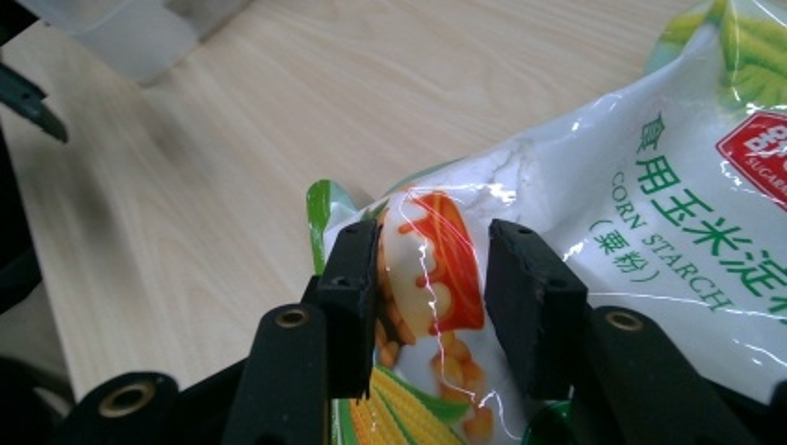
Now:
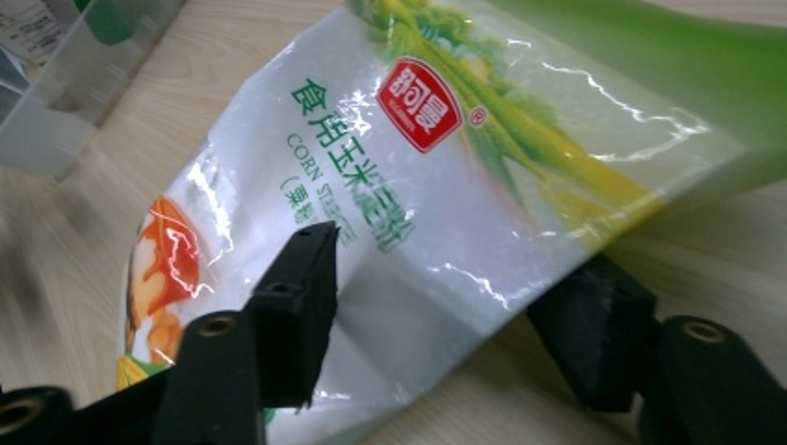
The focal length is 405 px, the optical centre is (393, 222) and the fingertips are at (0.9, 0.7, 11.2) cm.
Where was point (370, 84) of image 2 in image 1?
[707, 132]
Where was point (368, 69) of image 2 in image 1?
[705, 114]
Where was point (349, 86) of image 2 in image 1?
[686, 130]
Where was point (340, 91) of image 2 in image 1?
[676, 135]
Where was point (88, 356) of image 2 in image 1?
[180, 306]
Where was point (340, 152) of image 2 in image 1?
[670, 204]
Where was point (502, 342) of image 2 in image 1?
out of view
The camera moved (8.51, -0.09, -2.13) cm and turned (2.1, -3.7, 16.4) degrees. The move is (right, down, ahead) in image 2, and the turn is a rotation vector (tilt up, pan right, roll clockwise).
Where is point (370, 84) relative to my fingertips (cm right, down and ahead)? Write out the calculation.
Match in image 1: (707, 132)
Lens distortion: small
Without the rotation = (707, 132) rotated by (-2.1, 3.7, -16.4) degrees = (708, 51)
Disparity in x = 708 - 370 = 338 px
Pixels from centre = 708 - 393 = 315 px
Depth = (focal length × move right - pixels from centre × move ahead) / disparity = (405 × 8.51 - 315 × (-2.13)) / 338 = (3446.55 - (-670.95)) / 338 = 4117.5 / 338 = 12.2 cm
Right of the camera = (x - centre x) × depth / focal length = (370 - 393) × 12.2 / 405 = -0.7 cm
Down from the camera = (y - centre y) × depth / focal length = (84 - 222) × 12.2 / 405 = -4.2 cm
From the fingertips = (right, down, depth) - fingertips = (-0.7, -4.2, 12.2) - (0.9, 0.7, 11.2) = (-1.6, -4.9, 1.0) cm
Between the fingers? no
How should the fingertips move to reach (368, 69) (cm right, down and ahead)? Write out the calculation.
Match in image 1: (705, 114)
Lens distortion: small
Without the rotation = (705, 114) rotated by (-2.1, 3.7, -16.4) degrees = (700, 34)
Disparity in x = 700 - 368 = 332 px
Pixels from centre = 700 - 393 = 307 px
Depth = (focal length × move right - pixels from centre × move ahead) / disparity = (405 × 8.51 - 307 × (-2.13)) / 332 = (3446.55 - (-653.91)) / 332 = 4100.46 / 332 = 12.4 cm
Right of the camera = (x - centre x) × depth / focal length = (368 - 393) × 12.4 / 405 = -0.8 cm
Down from the camera = (y - centre y) × depth / focal length = (69 - 222) × 12.4 / 405 = -4.7 cm
From the fingertips = (right, down, depth) - fingertips = (-0.8, -4.7, 12.4) - (0.9, 0.7, 11.2) = (-1.7, -5.4, 1.2) cm
Between the fingers? no
